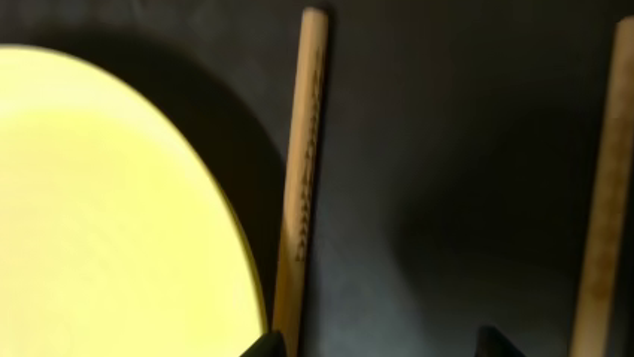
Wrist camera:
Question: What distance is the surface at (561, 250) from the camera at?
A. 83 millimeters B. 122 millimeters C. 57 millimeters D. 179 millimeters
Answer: B

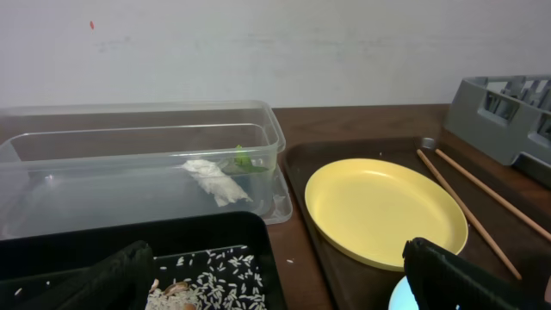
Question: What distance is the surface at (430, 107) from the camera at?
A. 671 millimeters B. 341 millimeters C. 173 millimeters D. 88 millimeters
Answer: A

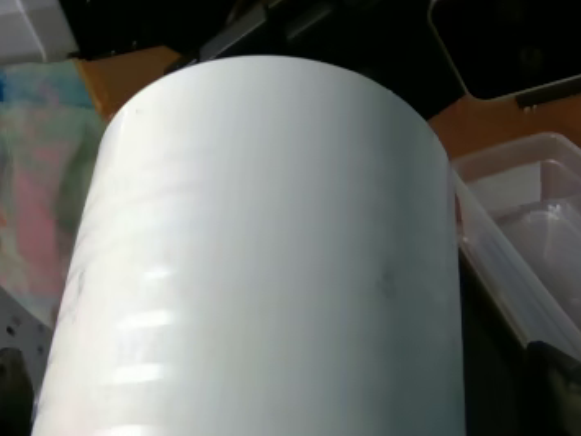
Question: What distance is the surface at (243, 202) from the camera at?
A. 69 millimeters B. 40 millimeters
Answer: A

